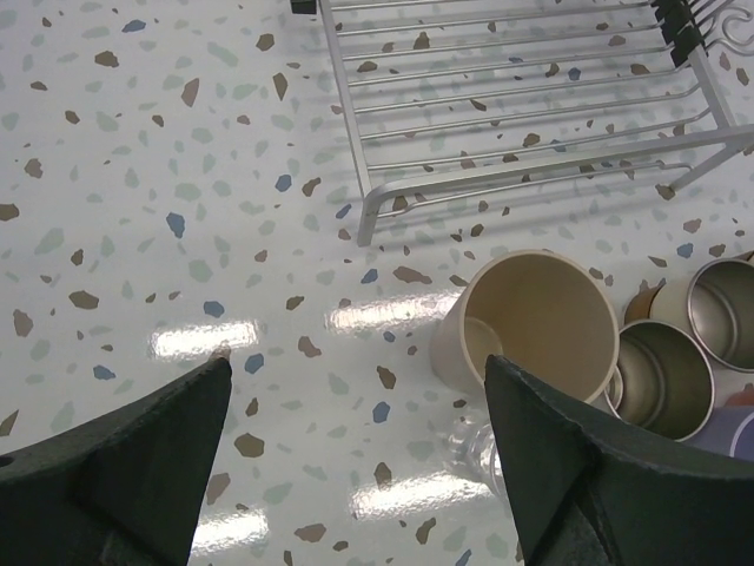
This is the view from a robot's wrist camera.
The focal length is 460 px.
An instruction says 'move ___ from the small cup at (710, 303) to reach the beige cup at (533, 307)' in the camera's view. Which word would make it wrong, right or left?
Answer: Right
Moving from the beige cup at (533, 307) to the small cup at (710, 303), does the horizontal pixel coordinate increase?
Answer: Yes
